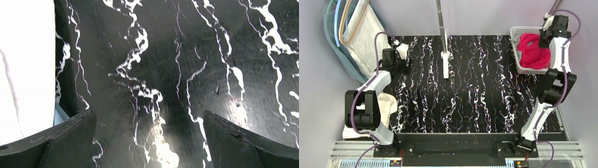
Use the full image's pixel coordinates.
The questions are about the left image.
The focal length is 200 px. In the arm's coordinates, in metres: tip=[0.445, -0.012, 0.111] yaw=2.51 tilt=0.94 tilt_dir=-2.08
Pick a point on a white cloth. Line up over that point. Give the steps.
White cloth: at (15, 57)
Going straight down, the gripper lands at: (164, 110)
Gap right in the image ≈ -0.164 m
Gap up in the image ≈ 0.058 m
Image right, in the arm's axes = (cos(yaw), sin(yaw)) = (cos(2.51), sin(2.51)) = (-0.807, 0.590)
Image up, in the arm's axes = (-sin(yaw), cos(yaw)) = (-0.590, -0.807)
Move = gap right × image right + gap up × image up = -0.164 × (-0.807, 0.590) + 0.058 × (-0.590, -0.807) = (0.098, -0.144) m
New position = tip + move = (0.445, -0.012) + (0.098, -0.144) = (0.543, -0.156) m
Distance to move = √(0.098² + (-0.144)²) = 0.174 m
Lined up before moving (within 0.02 m)? 0.174 ≥ 0.02, so no
